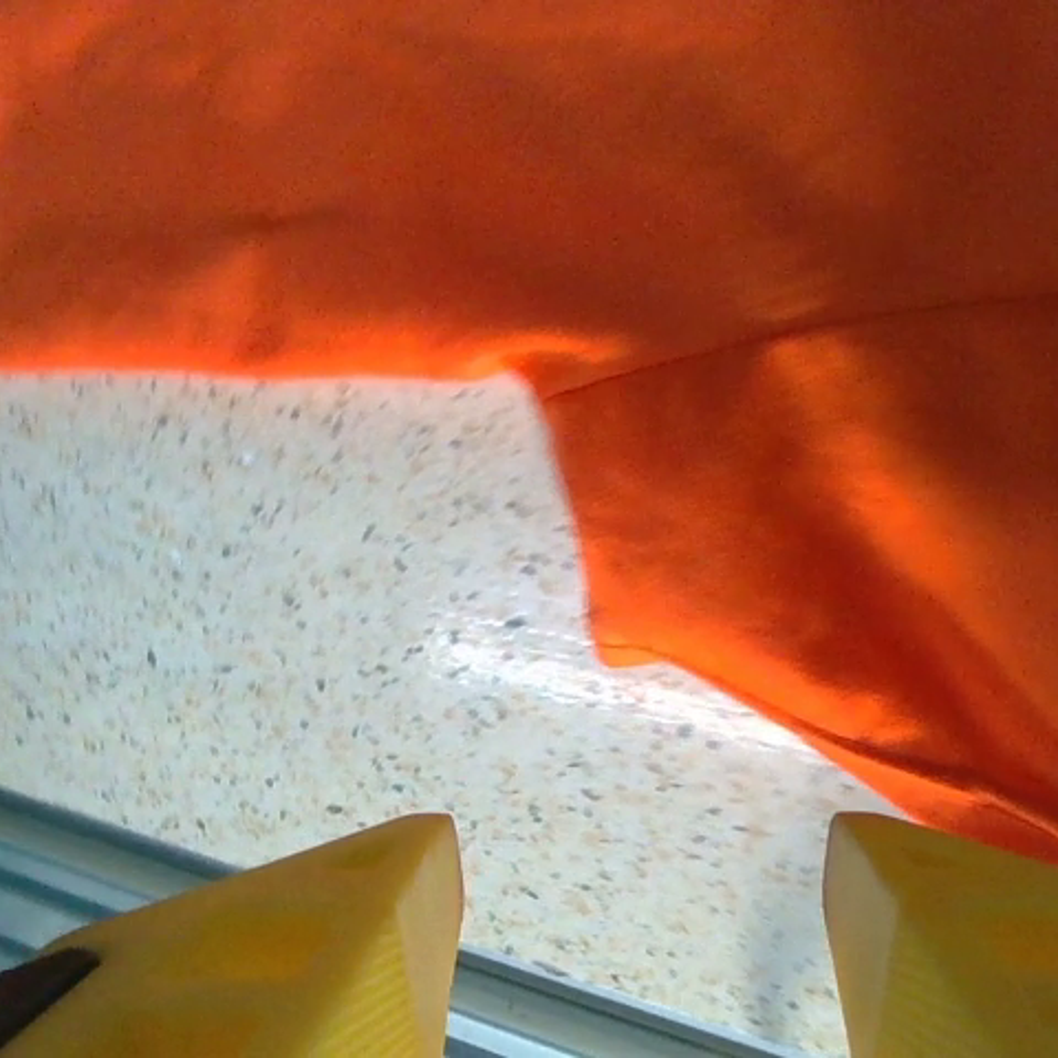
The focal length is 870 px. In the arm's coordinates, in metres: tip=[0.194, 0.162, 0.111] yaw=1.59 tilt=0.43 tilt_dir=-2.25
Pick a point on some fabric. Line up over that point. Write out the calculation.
Fabric: pixel (913, 318)
Going straight down, the gripper lands at: (780, 637)
Gap right in the picture: about 0.022 m
Gap up in the picture: about 0.061 m
Picture right, in the arm's axes = (cos(yaw), sin(yaw)) = (cos(1.59), sin(1.59)) = (-0.019, 1.000)
Picture up, in the arm's axes = (-sin(yaw), cos(yaw)) = (-1.000, -0.019)
Move = gap right * picture right + gap up * picture up = 0.022 * (-0.019, 1.000) + 0.061 * (-1.000, -0.019) = (-0.061, 0.021) m
Goal = tip + move = (0.194, 0.162) + (-0.061, 0.021) = (0.133, 0.183) m
Length of the move = sqrt((-0.061)^2 + 0.021^2) = 0.065 m
Lined up to begin with (within 0.02 m)? 0.065 >= 0.02, so no
